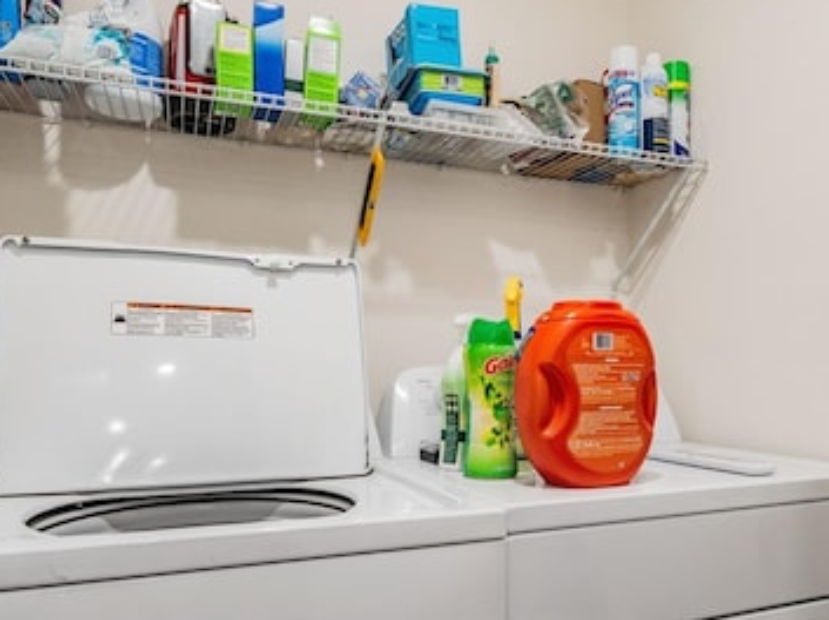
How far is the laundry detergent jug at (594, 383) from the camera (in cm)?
127.0
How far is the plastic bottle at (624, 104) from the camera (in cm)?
186.8
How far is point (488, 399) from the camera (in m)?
1.372
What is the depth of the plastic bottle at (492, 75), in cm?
173.8
